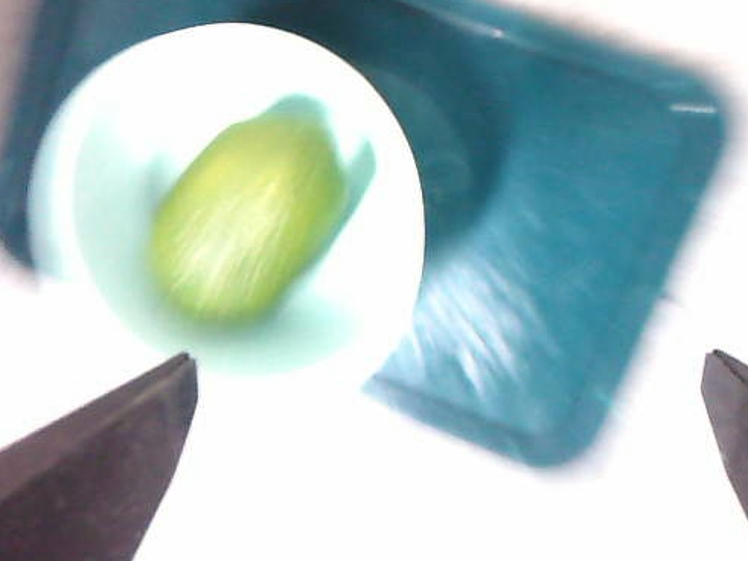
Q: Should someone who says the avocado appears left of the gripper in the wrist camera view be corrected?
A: no
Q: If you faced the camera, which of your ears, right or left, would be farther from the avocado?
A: left
